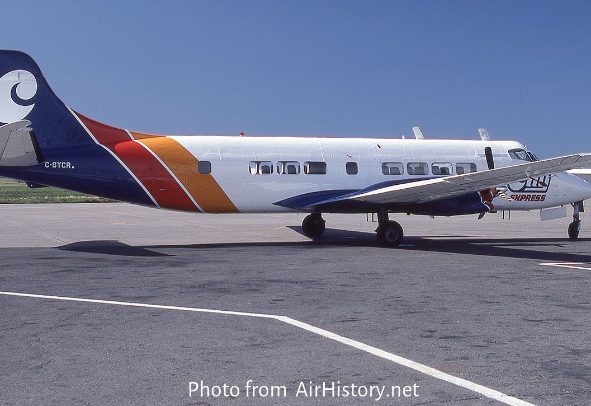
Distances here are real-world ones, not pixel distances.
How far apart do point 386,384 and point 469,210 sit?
14.1 metres

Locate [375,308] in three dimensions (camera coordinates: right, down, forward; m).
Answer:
(1.22, 1.62, 8.54)

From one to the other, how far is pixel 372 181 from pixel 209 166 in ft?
18.6

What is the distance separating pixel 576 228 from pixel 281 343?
58.0ft

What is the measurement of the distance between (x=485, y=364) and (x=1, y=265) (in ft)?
37.4

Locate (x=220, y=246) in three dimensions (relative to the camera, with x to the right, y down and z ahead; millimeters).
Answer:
(-2438, 1412, 18155)

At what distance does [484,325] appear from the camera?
24.6ft

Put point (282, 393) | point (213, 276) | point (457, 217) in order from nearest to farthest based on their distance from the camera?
1. point (282, 393)
2. point (213, 276)
3. point (457, 217)

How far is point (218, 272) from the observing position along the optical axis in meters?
12.3

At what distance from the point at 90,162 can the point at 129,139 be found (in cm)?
146

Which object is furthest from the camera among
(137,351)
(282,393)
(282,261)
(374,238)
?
(374,238)

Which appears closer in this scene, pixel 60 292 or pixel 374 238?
pixel 60 292

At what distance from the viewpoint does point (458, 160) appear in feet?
67.6

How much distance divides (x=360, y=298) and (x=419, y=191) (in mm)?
8138

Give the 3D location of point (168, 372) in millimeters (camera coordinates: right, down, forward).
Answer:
(-1258, 1667, 5529)

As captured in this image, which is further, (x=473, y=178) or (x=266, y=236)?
(x=266, y=236)

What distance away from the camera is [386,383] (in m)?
5.21

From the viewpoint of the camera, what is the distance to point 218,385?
5.15 meters

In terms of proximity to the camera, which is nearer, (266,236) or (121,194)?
(121,194)

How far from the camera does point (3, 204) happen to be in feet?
159

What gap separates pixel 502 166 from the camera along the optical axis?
841 inches

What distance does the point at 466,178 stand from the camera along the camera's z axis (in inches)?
612

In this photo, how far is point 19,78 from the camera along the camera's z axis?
1699cm
